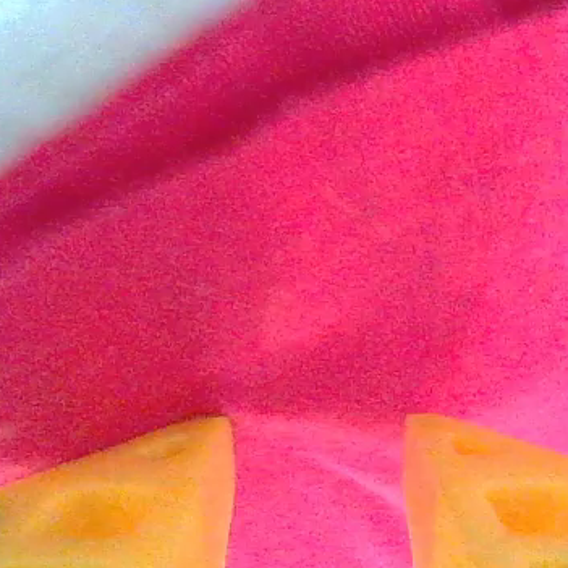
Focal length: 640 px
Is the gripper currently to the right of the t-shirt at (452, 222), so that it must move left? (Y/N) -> N.
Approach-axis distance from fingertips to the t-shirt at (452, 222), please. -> ~0.9 centimetres.
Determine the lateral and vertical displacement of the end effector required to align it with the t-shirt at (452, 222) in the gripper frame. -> Right 1.8 centimetres, up 3.3 centimetres.
